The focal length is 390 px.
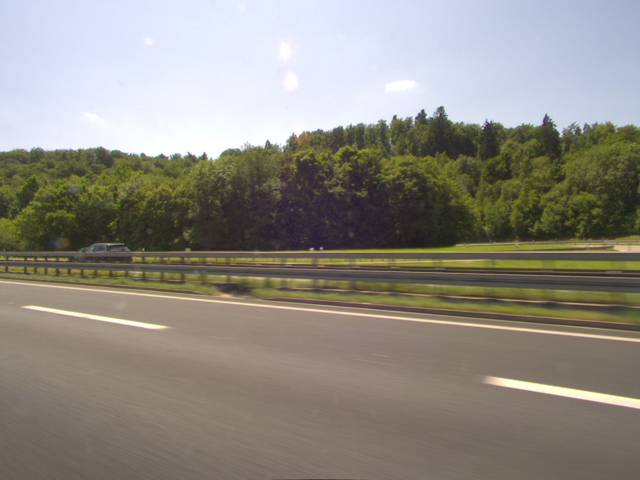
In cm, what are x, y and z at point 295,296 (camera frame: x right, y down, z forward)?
(-77, 169, 1220)

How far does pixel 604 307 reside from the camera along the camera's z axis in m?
9.01

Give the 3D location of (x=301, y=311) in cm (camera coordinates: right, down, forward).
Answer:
(-48, 174, 997)

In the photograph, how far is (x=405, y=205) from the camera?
5555cm

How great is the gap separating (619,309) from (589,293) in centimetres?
92

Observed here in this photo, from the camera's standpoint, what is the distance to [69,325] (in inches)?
315

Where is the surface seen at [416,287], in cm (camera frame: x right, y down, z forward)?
(289, 138, 1180)

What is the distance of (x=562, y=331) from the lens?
7.62 m

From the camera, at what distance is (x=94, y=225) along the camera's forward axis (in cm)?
7093

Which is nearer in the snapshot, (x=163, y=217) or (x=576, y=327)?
(x=576, y=327)

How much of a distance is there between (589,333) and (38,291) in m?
17.0

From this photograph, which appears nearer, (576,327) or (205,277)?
(576,327)

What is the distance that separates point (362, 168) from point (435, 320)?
2013 inches

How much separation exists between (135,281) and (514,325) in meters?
14.6

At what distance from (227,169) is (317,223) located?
55.9 feet

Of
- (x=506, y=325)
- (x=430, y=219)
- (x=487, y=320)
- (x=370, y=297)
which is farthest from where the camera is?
(x=430, y=219)

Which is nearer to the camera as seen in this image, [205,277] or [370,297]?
[370,297]

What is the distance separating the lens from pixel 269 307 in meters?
10.7

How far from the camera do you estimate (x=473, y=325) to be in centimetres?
817

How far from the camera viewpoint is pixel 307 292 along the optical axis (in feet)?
40.2

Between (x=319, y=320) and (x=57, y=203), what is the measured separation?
7653 cm

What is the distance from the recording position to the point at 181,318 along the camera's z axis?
8.75 m

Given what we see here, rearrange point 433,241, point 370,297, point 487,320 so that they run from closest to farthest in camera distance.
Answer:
point 487,320
point 370,297
point 433,241
